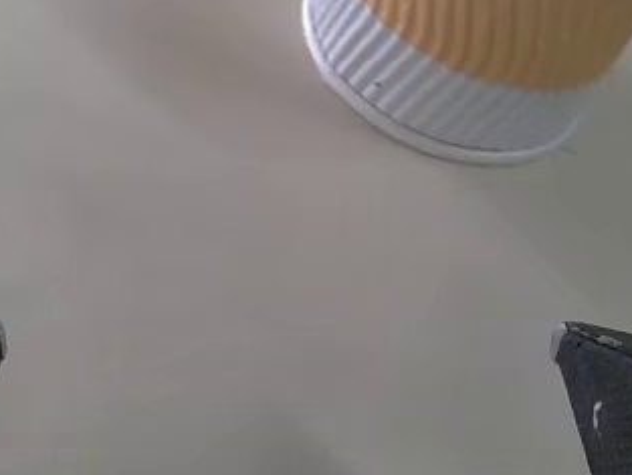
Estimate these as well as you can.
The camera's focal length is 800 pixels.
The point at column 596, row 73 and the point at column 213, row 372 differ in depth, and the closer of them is the point at column 213, row 372.
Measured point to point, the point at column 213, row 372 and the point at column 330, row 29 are 8.7 cm apart.
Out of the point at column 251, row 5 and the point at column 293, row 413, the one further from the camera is the point at column 251, row 5.
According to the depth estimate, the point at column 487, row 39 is 15.7 cm from the camera.
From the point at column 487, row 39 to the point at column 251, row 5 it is 6.4 cm.
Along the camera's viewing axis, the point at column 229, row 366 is 13.5 cm out.
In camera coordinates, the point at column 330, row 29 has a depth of 18.2 cm.
